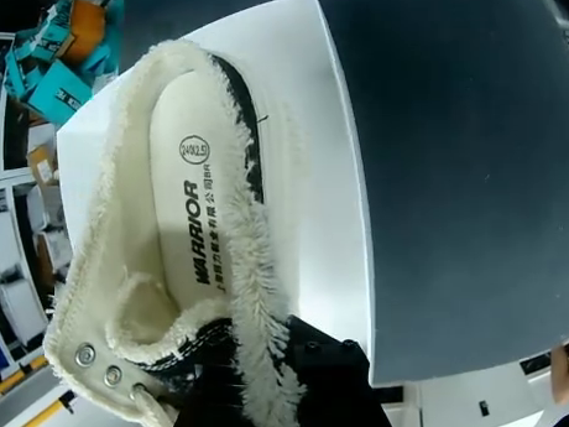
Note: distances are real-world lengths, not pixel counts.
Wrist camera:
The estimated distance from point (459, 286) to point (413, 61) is 9.8 in.
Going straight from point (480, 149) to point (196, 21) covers 15.2 in.
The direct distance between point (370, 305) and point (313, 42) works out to 10.3 in.
